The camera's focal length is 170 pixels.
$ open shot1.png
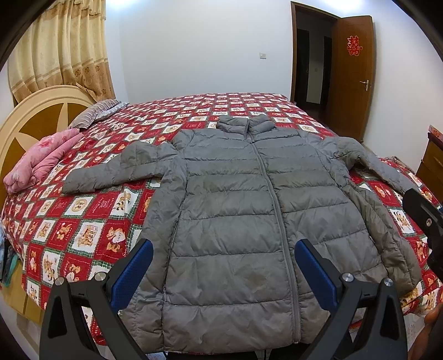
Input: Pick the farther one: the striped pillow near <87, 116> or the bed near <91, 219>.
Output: The striped pillow.
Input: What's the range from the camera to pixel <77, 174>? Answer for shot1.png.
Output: About 0.404 metres.
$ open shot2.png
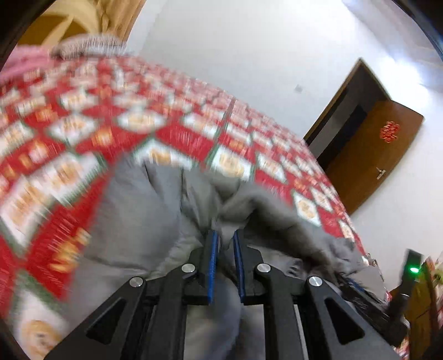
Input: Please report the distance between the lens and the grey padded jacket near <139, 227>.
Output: About 0.092 metres.
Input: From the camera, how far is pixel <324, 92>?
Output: About 1.512 metres.
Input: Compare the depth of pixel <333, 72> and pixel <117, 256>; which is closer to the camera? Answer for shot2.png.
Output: Pixel <117, 256>.
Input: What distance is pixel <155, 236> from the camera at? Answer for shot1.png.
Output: About 0.252 metres.
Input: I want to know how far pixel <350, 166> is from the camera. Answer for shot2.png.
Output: About 1.922 metres.
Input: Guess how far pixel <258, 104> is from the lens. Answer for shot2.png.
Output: About 1.704 metres.
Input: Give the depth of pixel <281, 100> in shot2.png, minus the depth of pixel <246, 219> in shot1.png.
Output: 1.376 metres.
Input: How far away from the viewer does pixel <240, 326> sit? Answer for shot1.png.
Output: About 0.165 metres.
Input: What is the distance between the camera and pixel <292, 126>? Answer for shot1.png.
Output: About 0.627 metres.
